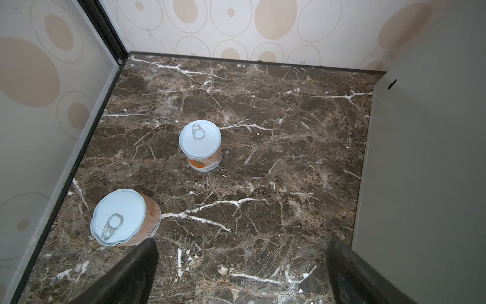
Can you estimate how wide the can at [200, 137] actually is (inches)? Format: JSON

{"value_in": 2.8}

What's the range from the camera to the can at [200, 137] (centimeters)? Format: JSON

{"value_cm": 31.0}

